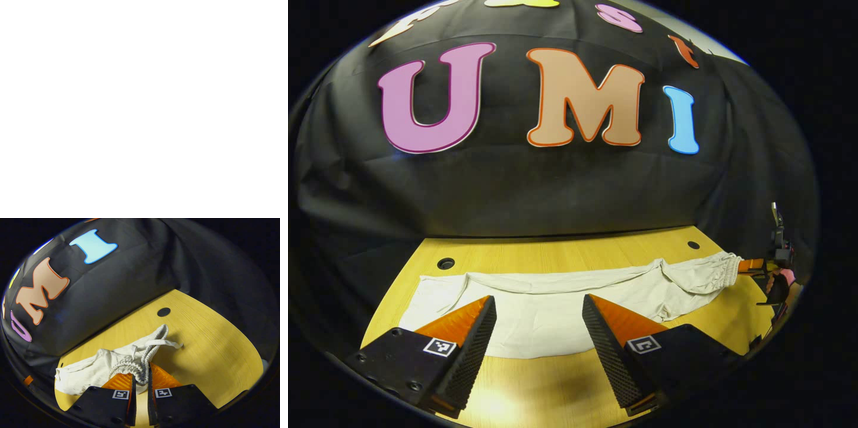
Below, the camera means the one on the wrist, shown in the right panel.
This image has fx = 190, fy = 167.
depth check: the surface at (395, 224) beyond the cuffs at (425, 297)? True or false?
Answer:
true
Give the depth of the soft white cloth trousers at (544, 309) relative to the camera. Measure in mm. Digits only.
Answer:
344
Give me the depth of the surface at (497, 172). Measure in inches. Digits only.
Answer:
16.4
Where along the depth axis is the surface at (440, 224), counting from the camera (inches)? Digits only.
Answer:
18.0
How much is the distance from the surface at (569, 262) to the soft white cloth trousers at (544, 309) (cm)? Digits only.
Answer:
17.6
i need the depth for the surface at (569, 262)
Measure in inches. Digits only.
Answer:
19.5
